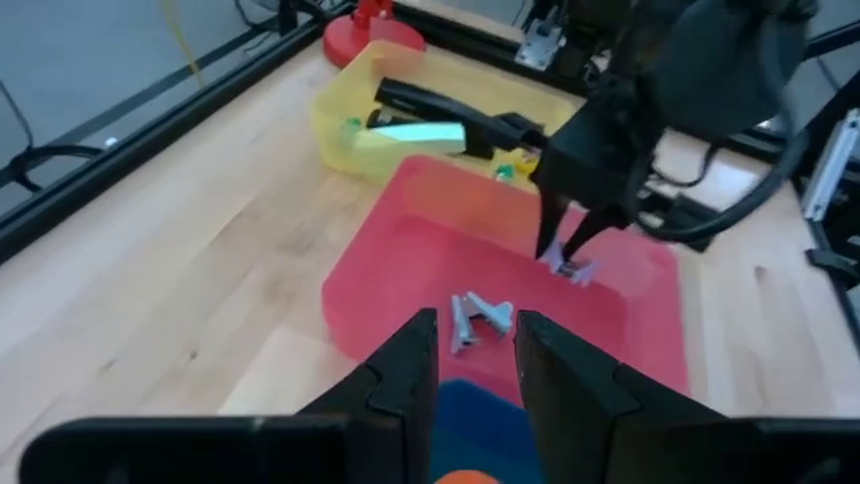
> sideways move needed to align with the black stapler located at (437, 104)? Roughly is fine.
Approximately 7mm left.
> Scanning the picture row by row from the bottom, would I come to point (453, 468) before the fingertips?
Yes.
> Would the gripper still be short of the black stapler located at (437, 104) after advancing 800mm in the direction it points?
No.
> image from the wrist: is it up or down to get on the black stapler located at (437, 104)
I'd say up.
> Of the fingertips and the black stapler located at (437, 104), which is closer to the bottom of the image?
The fingertips are nearer the bottom of the image than the black stapler located at (437, 104).
